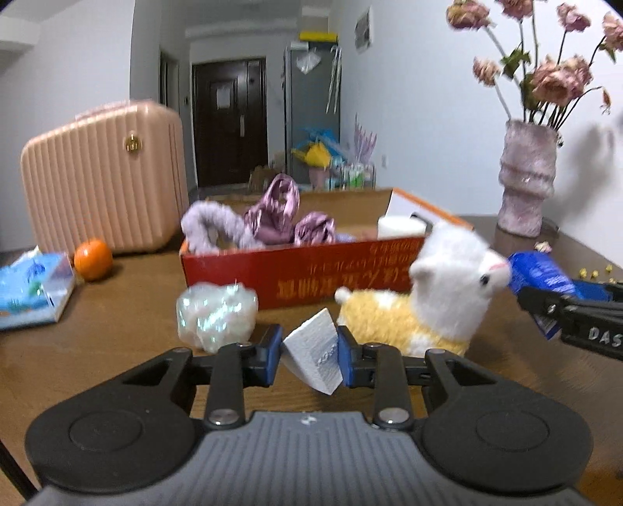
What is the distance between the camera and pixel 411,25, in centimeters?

Depth: 107.1 centimeters.

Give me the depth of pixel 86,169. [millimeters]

Depth: 326 millimeters.

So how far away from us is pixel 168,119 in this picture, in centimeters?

Around 36.7 centimeters.

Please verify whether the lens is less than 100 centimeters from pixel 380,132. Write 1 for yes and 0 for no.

0

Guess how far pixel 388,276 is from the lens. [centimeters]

That's 30.0 centimeters.

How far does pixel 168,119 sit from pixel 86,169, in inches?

I'd say 5.9 inches.

